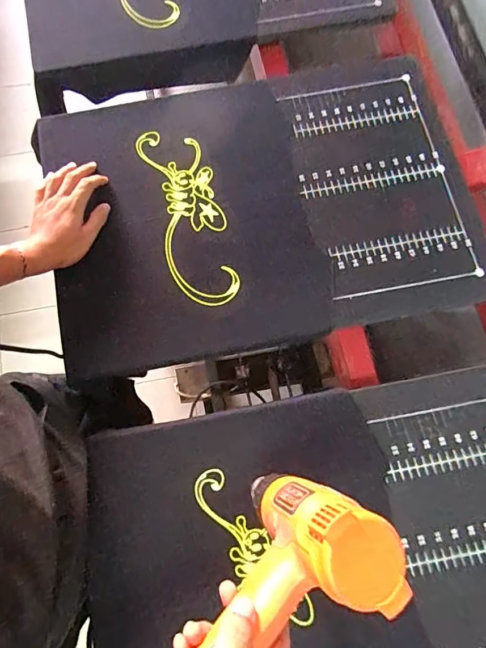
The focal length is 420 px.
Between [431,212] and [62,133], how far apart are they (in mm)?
551

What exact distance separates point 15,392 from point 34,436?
0.052 metres

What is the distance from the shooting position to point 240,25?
0.648 meters

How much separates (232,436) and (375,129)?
1.622ft

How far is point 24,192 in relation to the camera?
1476 millimetres

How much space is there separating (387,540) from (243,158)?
1.636 ft

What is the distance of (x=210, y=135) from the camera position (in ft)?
1.992

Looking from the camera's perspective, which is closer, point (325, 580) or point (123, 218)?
point (325, 580)

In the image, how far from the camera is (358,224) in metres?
0.607

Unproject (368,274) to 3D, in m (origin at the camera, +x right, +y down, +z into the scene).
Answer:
(0.167, -0.073, 0.604)

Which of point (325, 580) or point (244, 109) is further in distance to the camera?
point (244, 109)

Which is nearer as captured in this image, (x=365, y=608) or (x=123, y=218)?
(x=365, y=608)

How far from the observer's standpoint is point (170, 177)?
587 millimetres

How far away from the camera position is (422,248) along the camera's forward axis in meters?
0.615

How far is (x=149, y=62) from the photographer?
64.8 centimetres

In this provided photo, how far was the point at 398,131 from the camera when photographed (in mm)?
645

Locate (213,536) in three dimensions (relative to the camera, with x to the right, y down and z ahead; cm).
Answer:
(-4.1, 24.7, 52.4)

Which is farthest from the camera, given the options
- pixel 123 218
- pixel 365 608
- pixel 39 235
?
pixel 123 218

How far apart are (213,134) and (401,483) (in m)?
0.531

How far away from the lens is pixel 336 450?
1.832 feet

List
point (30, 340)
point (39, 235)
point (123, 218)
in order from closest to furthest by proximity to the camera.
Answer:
point (39, 235)
point (123, 218)
point (30, 340)

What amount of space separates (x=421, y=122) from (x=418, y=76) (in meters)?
0.091

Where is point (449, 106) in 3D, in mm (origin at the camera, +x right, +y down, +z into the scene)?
(312, -340, 668)
